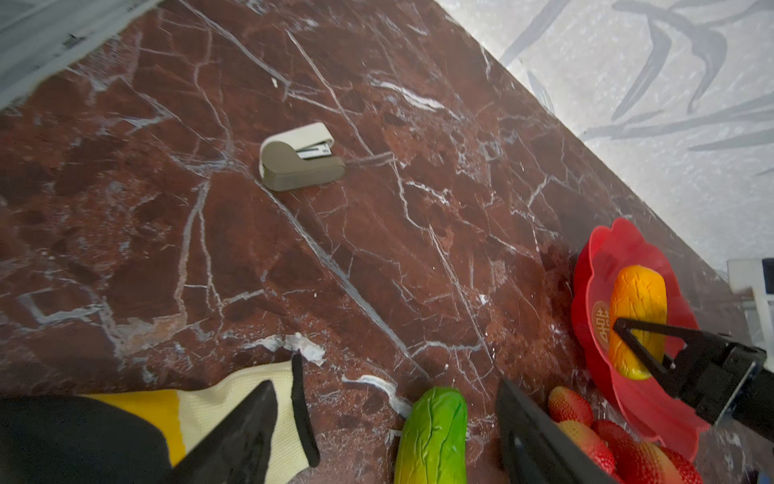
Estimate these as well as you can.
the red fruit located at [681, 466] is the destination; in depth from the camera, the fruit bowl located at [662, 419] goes closer
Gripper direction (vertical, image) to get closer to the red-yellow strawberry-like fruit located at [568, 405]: down.
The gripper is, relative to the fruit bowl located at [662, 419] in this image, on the left.
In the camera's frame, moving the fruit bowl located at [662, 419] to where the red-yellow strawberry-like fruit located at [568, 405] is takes 14 cm left, 4 cm up and 5 cm back.
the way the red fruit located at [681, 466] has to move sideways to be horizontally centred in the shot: left.
